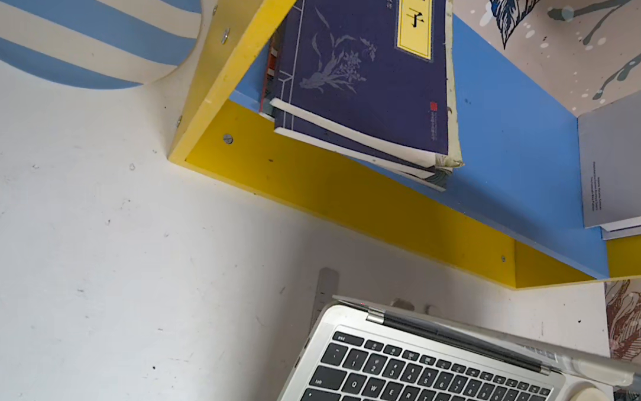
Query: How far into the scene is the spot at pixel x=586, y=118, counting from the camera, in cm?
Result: It's roughly 50.4 cm from the lens.
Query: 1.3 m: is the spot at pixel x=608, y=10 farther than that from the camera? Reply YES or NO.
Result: NO.
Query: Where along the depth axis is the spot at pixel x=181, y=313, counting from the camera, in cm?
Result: 35.0 cm from the camera.
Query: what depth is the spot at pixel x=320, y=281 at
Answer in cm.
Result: Its depth is about 42.2 cm.
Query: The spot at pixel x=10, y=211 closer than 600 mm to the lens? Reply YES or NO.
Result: YES.
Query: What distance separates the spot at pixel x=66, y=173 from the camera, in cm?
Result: The spot at pixel x=66, y=173 sits about 33.5 cm away.
